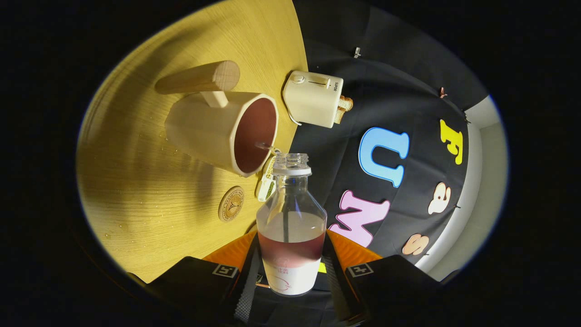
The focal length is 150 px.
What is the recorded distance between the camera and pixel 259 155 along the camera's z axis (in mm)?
133

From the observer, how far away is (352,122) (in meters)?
0.68

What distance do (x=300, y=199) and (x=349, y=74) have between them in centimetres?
94.1

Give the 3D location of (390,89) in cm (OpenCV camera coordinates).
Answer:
(58.7, -55.6, 63.4)

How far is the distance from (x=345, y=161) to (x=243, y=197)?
54.3 cm

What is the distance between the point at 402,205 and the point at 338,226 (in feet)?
1.28

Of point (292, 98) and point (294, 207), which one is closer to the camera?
point (294, 207)

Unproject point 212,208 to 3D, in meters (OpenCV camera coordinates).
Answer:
(-0.127, 0.070, 0.200)

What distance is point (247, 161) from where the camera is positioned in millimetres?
122

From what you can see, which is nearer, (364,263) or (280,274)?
(364,263)

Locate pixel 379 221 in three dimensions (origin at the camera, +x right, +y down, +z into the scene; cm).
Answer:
(45.8, 32.5, 66.2)

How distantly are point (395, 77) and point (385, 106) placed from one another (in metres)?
0.33

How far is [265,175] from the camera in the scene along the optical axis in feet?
1.18

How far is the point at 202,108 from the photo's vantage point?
0.08 metres

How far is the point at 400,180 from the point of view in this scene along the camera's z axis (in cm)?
64.4

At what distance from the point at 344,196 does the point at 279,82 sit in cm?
61.6

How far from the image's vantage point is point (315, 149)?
2.322 ft

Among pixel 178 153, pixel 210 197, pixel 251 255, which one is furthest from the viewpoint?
pixel 210 197

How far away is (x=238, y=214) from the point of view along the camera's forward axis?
27.7 centimetres

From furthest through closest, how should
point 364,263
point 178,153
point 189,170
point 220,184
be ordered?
point 220,184 > point 189,170 > point 178,153 > point 364,263

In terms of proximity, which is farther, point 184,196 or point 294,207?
point 184,196

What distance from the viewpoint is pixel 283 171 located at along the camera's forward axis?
0.10 m

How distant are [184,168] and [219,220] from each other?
14.1 cm
